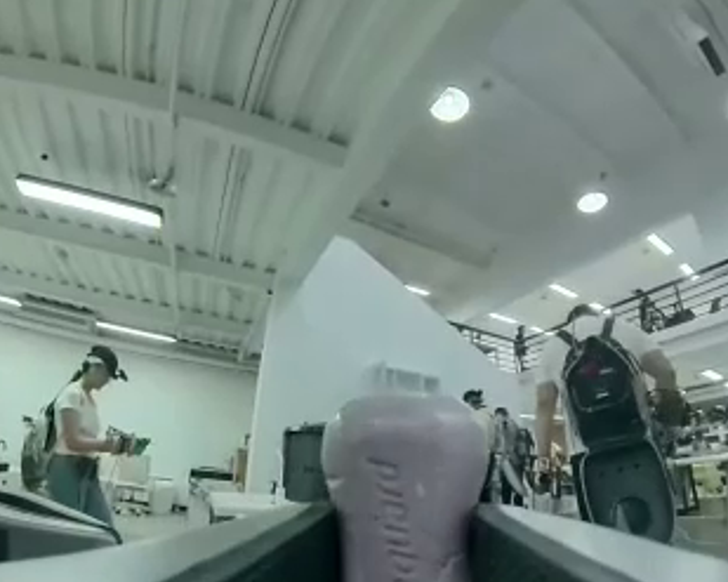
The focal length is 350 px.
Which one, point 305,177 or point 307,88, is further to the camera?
point 305,177

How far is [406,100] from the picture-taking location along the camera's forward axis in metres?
1.513

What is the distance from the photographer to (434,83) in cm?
141.4

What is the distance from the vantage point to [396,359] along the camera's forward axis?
4006 mm

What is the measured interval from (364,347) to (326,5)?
10.002ft

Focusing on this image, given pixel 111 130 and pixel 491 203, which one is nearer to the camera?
pixel 111 130

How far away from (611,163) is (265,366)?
231.90 inches

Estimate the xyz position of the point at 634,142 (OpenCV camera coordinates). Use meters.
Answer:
(4.117, -2.436, 4.434)

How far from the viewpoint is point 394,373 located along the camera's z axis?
3.889 m

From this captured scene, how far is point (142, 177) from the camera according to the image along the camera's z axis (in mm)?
2385

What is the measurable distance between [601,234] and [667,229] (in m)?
1.229

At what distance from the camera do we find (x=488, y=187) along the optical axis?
5.698 meters

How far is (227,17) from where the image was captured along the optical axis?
54.97 inches

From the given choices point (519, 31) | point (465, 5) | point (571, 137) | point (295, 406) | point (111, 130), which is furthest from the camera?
point (571, 137)

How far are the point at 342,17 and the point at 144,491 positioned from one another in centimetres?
567.5

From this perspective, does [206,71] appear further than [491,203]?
No

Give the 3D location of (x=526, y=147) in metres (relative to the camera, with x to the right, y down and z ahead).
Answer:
(2.419, -2.250, 4.926)

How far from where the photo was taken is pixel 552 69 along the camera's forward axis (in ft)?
12.635

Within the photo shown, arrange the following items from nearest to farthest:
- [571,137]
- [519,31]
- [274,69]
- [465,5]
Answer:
1. [465,5]
2. [274,69]
3. [519,31]
4. [571,137]

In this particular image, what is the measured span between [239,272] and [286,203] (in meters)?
1.112

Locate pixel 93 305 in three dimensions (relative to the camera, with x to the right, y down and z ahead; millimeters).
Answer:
(-3519, 116, 4129)

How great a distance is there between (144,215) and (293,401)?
1847 millimetres

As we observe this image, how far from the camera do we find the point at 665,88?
11.586 feet
